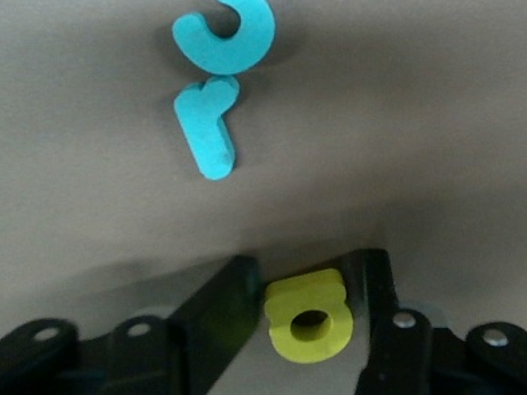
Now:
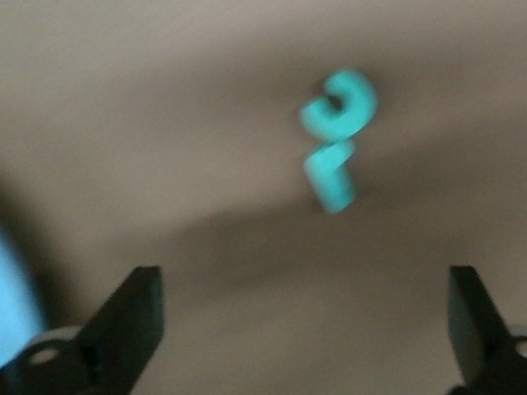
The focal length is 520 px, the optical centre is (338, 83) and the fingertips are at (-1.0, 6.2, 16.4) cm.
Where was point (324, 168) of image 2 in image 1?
[202, 113]
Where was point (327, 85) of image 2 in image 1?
out of view
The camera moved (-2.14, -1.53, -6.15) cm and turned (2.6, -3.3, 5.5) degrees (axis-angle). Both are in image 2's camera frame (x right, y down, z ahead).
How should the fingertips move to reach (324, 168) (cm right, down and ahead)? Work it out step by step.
In image 1: (202, 113)
Lens distortion: small
With the camera's turn undone = (202, 113) rotated by (-2.6, 3.3, -5.5) degrees = (238, 148)
Parallax in x = 238 - 324 = -86 px
Pixels from centre = 238 - 338 = -100 px
Depth = (focal length · move right - pixels from centre · move ahead) / parallax = (520 · (-2.14) - (-100) · (-6.15)) / (-86) = (-1112.8 - 615) / (-86) = -1727.8 / (-86) = 20.1 cm
Right of the camera = (x - centre x) · depth / focal length = (324 - 338) · 20.1 / 520 = -0.5 cm
Down from the camera = (y - centre y) · depth / focal length = (168 - 83) · 20.1 / 520 = 3.3 cm
From the fingertips = (right, down, depth) - fingertips = (-0.5, 3.3, 20.1) - (-1.0, 6.2, 16.4) = (0.5, -2.9, 3.7) cm
Between the fingers? no
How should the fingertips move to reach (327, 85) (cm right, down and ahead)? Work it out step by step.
In image 1: out of view, so can't triangulate
Depth ≈ 19.9 cm
Right of the camera = (x - centre x) · depth / focal length = (327 - 338) · 19.9 / 520 = -0.4 cm
Down from the camera = (y - centre y) · depth / focal length = (85 - 83) · 19.9 / 520 = 0.1 cm
From the fingertips = (right, down, depth) - fingertips = (-0.4, 0.1, 19.9) - (-1.0, 6.2, 16.4) = (0.6, -6.1, 3.5) cm
Between the fingers? no
